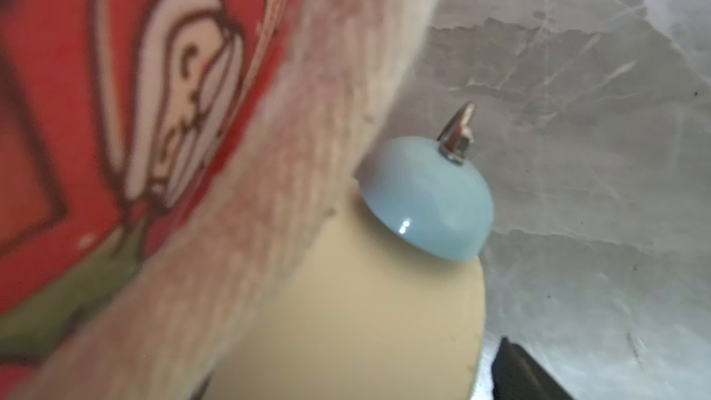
If the gripper's fingertips can go 1 cm, is the cream alarm clock too far away to reach in a straight line?
A. Yes
B. No
Answer: A
would moving the gripper left put more distance between it and the pale blue bell?
A. No
B. Yes
Answer: B
Gripper should close in on the pale blue bell. Down or up in the image?
A. up
B. down
Answer: A
